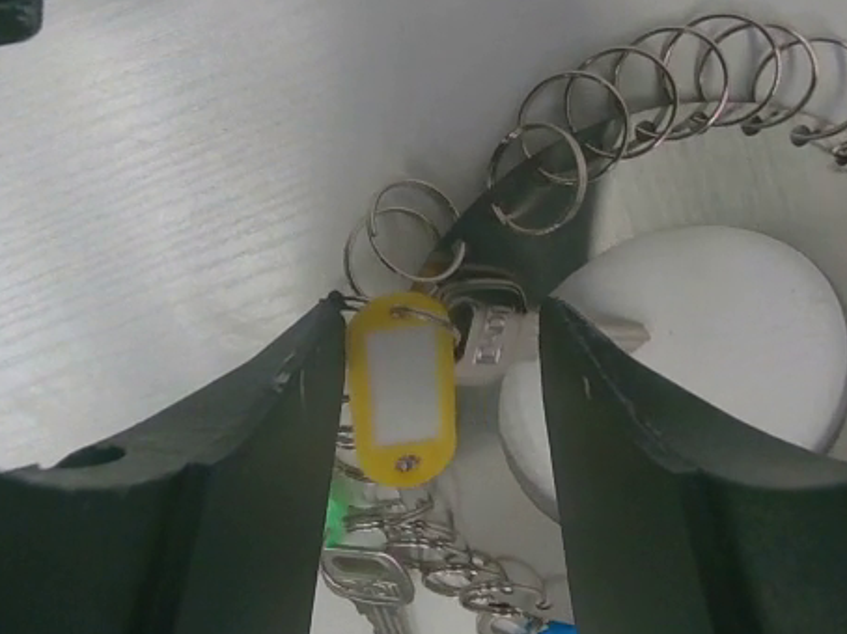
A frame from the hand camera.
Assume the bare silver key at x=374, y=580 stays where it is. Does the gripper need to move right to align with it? No
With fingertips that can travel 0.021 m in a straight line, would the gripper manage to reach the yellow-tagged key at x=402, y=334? Yes
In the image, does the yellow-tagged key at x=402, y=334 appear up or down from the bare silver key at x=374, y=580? Up
